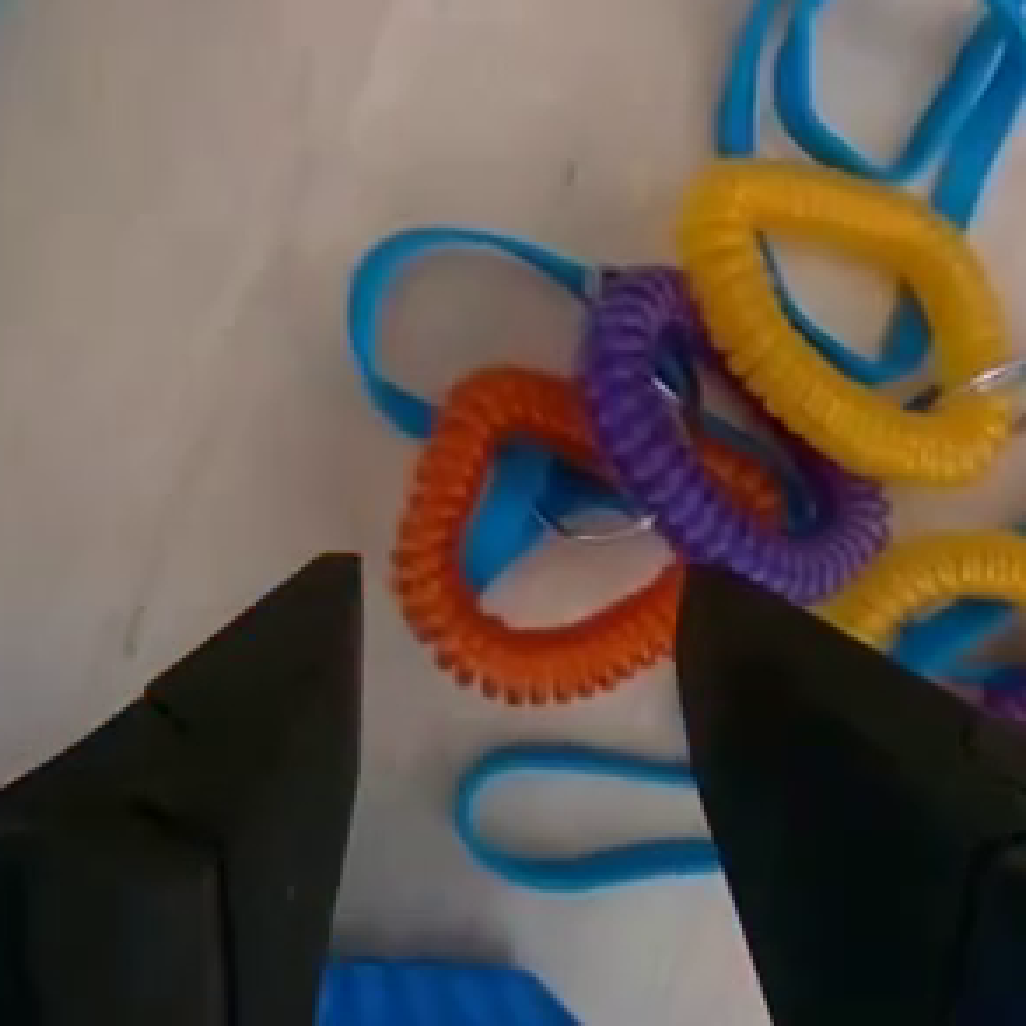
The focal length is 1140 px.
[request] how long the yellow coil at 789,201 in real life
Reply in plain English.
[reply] Around 58 millimeters long.
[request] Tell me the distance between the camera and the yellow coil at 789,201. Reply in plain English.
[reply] The depth is 163 millimeters.
